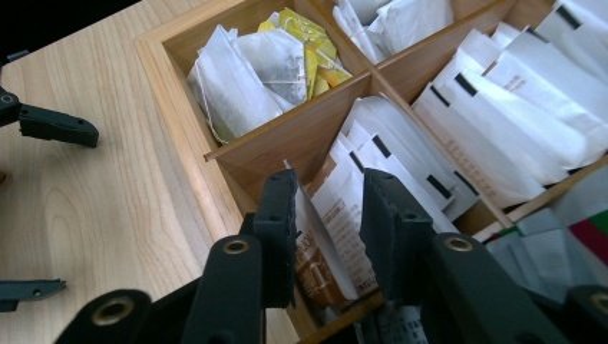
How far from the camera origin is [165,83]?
0.13 m

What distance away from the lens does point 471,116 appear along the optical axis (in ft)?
0.34

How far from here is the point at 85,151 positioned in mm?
218

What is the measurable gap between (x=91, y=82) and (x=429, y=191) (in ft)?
0.86

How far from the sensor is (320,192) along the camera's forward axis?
13.7cm

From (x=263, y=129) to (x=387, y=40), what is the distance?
74 mm

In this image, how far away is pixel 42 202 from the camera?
0.21m

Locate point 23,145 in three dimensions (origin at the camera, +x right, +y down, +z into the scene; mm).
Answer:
(-207, -19, 229)

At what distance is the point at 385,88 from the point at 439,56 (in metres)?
0.03

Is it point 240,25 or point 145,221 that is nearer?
point 240,25

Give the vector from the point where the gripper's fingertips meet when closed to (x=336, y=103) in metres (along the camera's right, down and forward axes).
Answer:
(0.004, -0.033, 0.010)

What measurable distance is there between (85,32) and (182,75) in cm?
19.9

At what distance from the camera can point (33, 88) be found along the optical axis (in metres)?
0.25

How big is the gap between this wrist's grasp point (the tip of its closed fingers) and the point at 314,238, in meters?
0.03

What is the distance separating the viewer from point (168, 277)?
0.17 meters

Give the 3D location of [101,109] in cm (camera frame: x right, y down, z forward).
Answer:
(-15.1, -4.6, 23.1)

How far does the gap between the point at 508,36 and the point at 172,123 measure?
0.460 feet

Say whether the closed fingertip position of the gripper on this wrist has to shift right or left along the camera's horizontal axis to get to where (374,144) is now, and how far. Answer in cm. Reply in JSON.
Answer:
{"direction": "right", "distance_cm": 1.9}

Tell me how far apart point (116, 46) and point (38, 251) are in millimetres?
167

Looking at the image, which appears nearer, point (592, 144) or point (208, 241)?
point (592, 144)

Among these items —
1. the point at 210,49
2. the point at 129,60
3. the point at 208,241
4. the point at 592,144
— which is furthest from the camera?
the point at 129,60

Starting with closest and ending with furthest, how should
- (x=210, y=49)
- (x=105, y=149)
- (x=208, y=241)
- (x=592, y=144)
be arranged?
(x=592, y=144), (x=210, y=49), (x=208, y=241), (x=105, y=149)

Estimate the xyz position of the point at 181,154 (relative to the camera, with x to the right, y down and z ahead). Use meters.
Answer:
(-0.046, -0.007, 0.116)

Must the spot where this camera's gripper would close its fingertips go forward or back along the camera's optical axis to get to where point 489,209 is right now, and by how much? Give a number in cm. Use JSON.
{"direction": "back", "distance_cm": 2.0}

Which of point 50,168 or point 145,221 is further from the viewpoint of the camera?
point 50,168

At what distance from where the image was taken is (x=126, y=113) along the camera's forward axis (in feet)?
0.74

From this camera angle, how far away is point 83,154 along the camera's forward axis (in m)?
0.22
